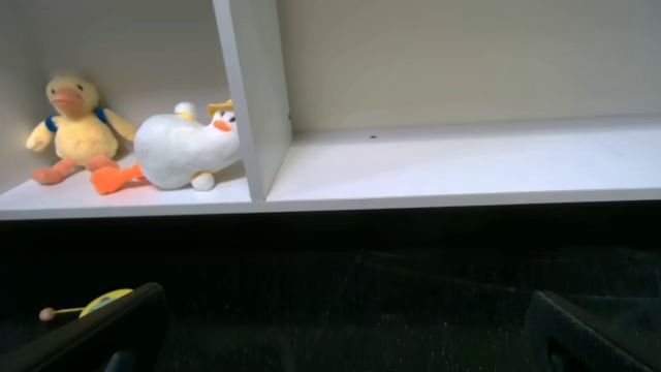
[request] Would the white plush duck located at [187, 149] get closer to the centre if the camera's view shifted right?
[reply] No
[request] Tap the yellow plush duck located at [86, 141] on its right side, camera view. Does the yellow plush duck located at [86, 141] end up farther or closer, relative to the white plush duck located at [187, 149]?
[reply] Farther
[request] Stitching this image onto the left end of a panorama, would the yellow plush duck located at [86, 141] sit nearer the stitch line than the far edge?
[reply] No
